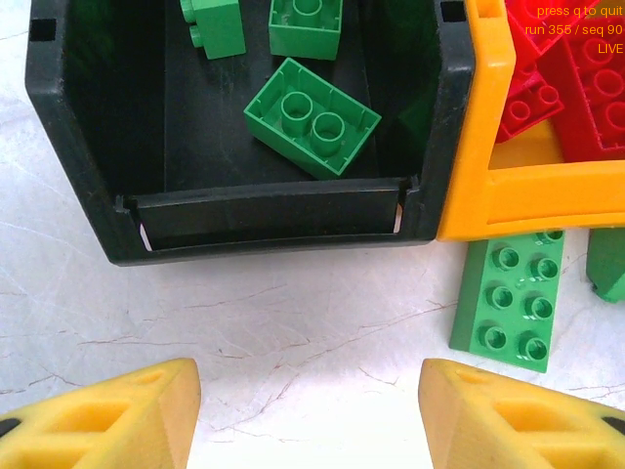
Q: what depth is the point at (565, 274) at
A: Close to 17.4 cm.
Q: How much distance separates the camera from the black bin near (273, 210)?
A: Roughly 13.3 cm.
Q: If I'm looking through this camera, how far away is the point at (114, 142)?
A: Estimated at 12.6 cm.
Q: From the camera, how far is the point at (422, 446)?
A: The camera is 15.7 cm from the point at (422, 446).
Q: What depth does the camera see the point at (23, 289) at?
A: I'd estimate 16.3 cm.
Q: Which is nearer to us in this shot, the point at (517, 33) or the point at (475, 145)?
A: The point at (475, 145) is closer to the camera.
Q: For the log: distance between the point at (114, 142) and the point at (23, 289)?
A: Best guess: 8.8 cm.
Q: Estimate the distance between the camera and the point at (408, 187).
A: 13.1 cm.
